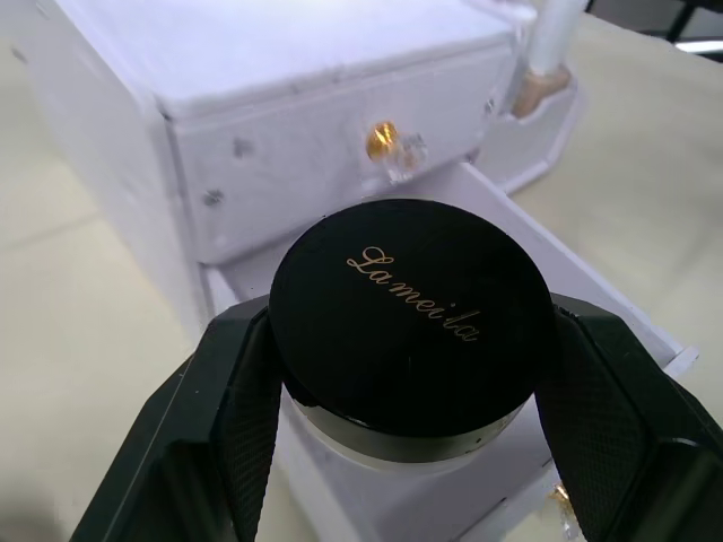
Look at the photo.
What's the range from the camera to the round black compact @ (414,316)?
7.7 centimetres.
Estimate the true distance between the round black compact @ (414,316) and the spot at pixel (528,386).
2.2 centimetres.
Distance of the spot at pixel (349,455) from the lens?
8.1 centimetres.
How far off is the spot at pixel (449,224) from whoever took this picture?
8.9 centimetres.
